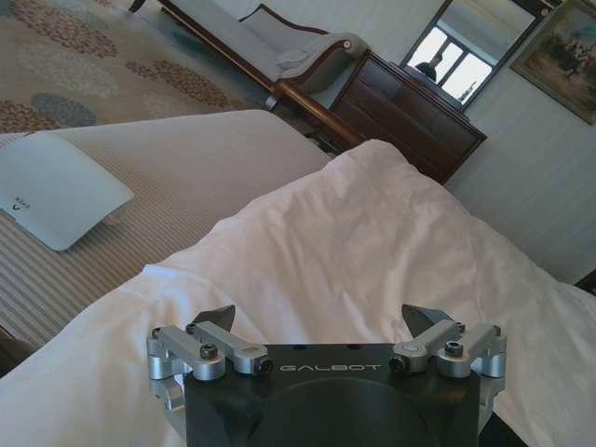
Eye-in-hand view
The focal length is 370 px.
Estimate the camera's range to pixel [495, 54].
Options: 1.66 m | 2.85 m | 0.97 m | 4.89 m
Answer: 2.85 m
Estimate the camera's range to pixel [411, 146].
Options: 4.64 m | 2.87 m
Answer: 2.87 m
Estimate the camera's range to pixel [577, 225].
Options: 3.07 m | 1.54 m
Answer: 3.07 m
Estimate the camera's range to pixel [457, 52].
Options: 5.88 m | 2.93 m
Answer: 2.93 m
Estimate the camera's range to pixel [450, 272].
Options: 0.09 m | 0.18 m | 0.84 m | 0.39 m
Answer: 0.84 m
